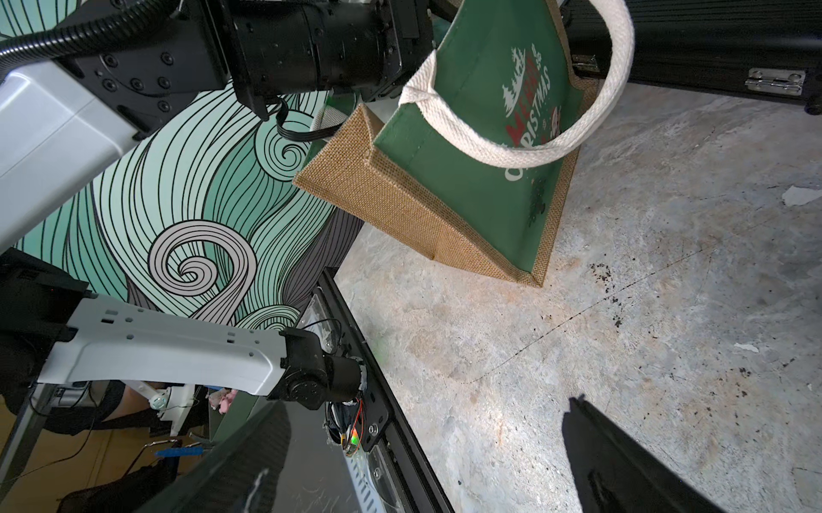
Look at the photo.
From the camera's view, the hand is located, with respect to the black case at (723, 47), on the left.
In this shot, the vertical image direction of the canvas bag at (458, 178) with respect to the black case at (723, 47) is down.
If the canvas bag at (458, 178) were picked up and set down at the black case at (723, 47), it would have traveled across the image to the right.
